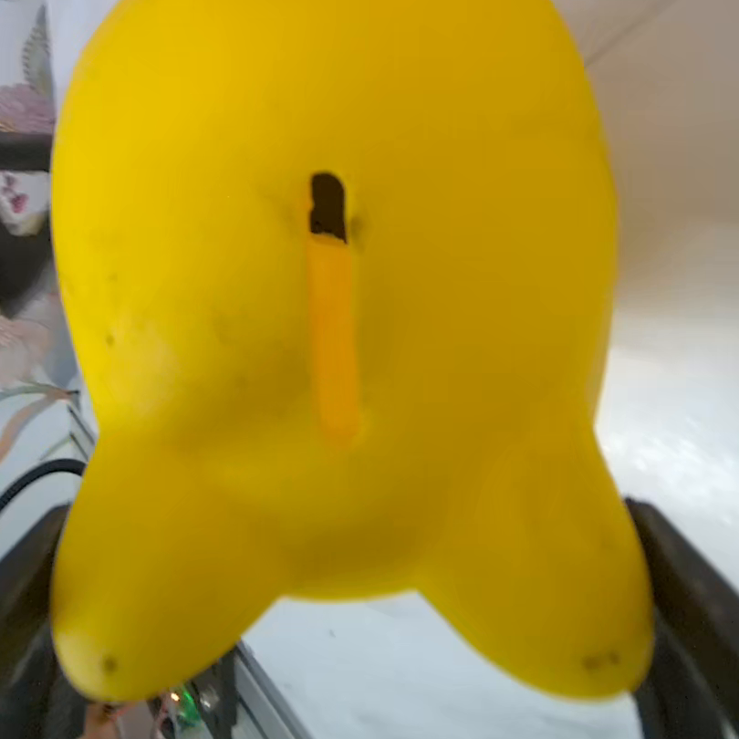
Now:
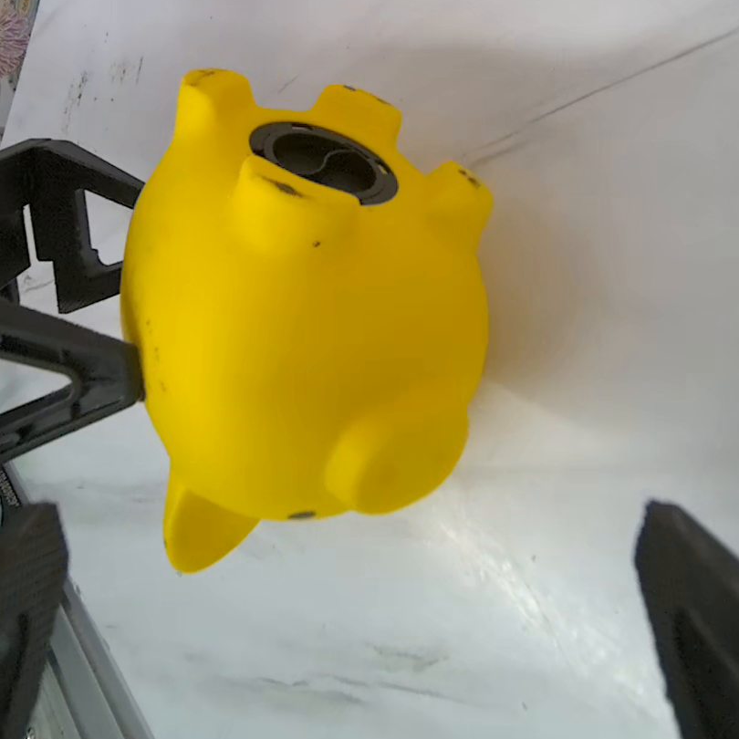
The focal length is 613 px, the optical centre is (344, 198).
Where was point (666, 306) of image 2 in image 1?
out of view
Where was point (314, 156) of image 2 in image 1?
moved
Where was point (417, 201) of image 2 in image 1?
moved
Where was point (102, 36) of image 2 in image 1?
hidden
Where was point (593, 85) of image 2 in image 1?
[614, 28]
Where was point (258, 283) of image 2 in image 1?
moved
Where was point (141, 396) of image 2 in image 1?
moved
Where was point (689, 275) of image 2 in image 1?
out of view
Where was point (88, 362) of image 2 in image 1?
moved
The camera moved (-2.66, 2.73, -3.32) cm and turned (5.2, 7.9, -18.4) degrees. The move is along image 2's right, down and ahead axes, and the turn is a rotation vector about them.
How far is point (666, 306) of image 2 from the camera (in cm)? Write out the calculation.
In image 1: out of view, so can't triangulate
Depth by eye ≈ 16.3 cm
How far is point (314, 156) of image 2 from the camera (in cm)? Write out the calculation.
In image 1: it moved, so can't triangulate
Depth by eye ≈ 15.2 cm
